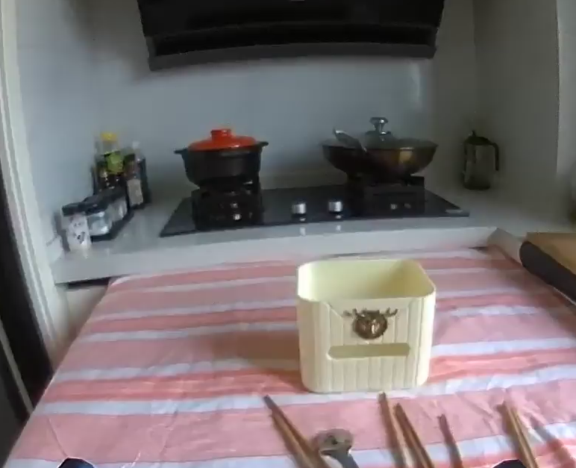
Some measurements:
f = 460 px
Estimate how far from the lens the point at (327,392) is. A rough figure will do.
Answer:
0.5 m.
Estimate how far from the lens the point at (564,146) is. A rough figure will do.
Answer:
1.0 m.
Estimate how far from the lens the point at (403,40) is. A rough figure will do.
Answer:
1.3 m.
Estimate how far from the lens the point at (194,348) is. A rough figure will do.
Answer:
0.6 m.
